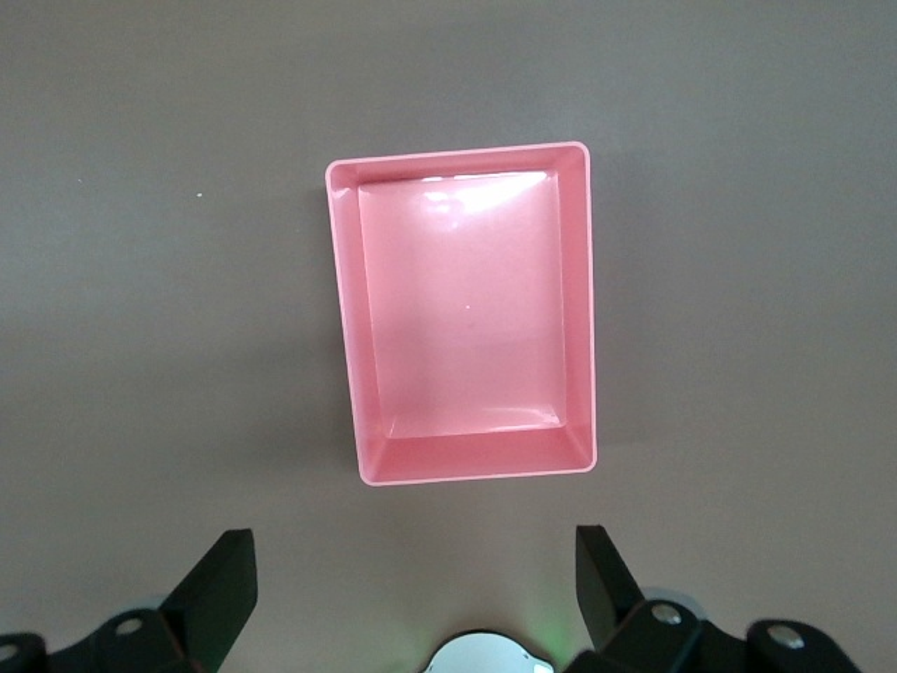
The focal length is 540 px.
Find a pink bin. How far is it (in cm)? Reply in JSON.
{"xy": [463, 248], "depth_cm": 59.8}
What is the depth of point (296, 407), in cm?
63.6
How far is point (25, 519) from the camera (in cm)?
67.2
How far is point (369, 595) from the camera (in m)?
0.683
